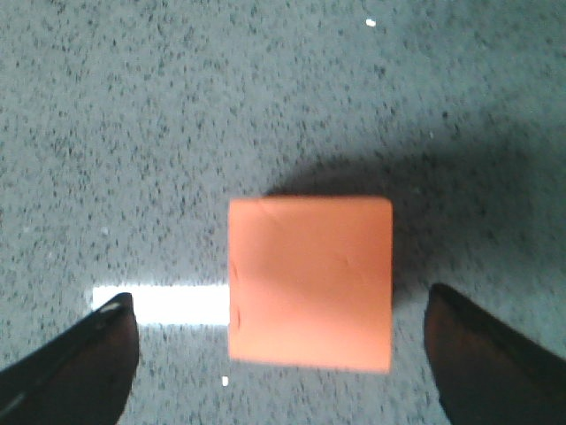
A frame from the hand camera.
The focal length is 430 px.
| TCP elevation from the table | 4.2 inches |
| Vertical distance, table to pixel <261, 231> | 2.3 inches |
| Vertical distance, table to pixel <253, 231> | 2.3 inches |
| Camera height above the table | 8.7 inches |
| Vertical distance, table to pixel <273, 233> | 2.3 inches |
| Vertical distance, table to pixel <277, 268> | 2.3 inches |
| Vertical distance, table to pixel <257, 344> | 2.3 inches |
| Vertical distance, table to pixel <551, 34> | 0.0 inches |
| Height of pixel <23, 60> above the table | 0.0 inches |
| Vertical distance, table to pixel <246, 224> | 2.3 inches |
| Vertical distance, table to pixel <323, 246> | 2.3 inches |
